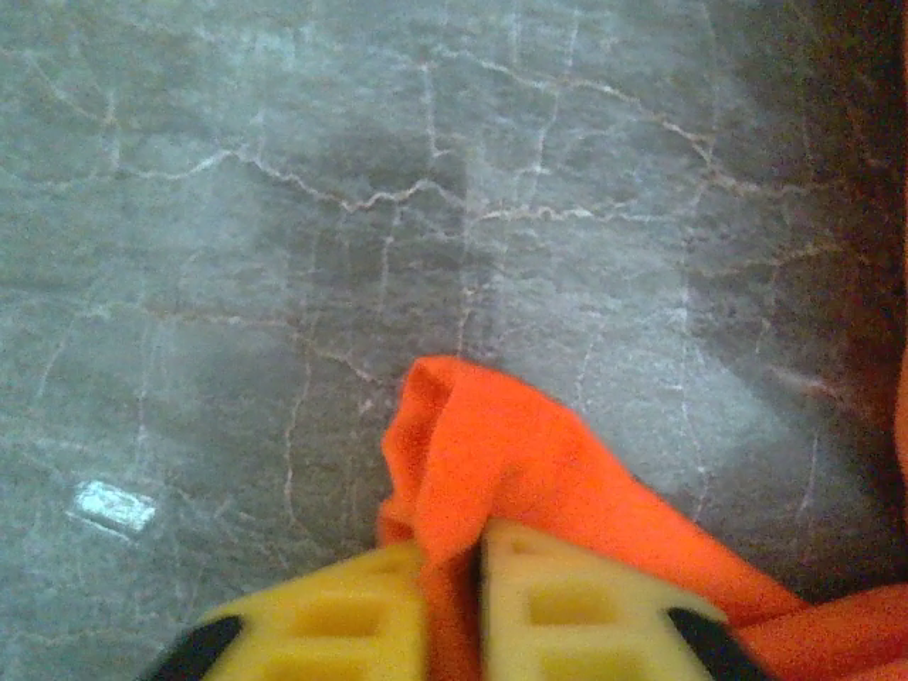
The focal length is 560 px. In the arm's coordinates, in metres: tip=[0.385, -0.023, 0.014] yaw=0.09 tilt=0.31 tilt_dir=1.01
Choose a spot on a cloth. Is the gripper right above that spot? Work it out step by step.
Cloth: pixel (480, 447)
Going straight down, the gripper lands at: (454, 548)
Error right in the picture ~ 0.003 m
Error up in the picture ~ 0.021 m
Picture right, in the arm's axes = (cos(yaw), sin(yaw)) = (cos(0.09), sin(0.09)) = (0.996, 0.090)
Picture up, in the arm's axes = (-sin(yaw), cos(yaw)) = (-0.090, 0.996)
Move = error right * picture right + error up * picture up = 0.003 * (0.996, 0.090) + 0.021 * (-0.090, 0.996) = (0.001, 0.021) m
New position = tip + move = (0.385, -0.023) + (0.001, 0.021) = (0.386, -0.002) m
Distance to move = sqrt(0.001**2 + 0.021**2) = 0.021 m
Lined up (within 0.02 m)? 0.021 >= 0.02, so no
